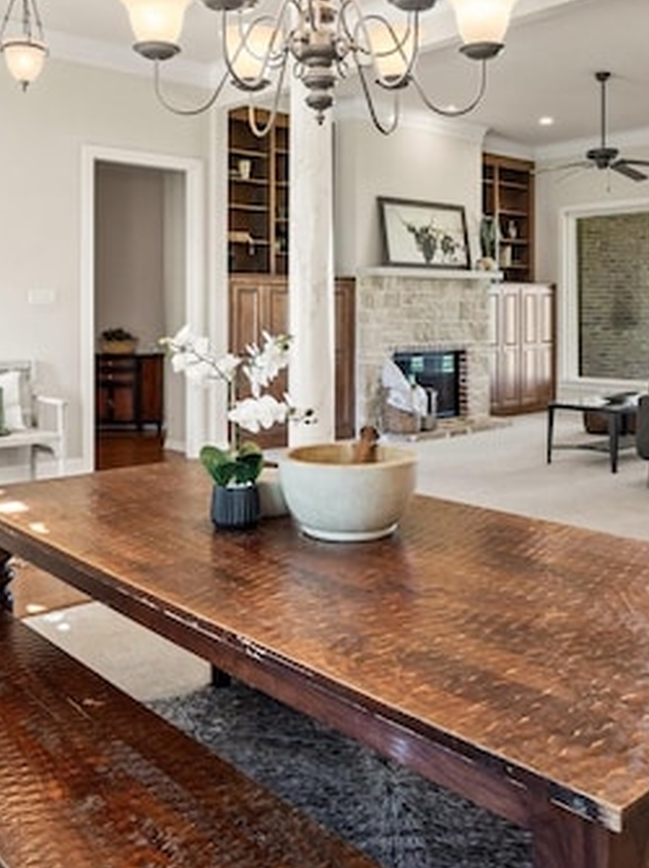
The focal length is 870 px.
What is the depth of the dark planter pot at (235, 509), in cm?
195.1
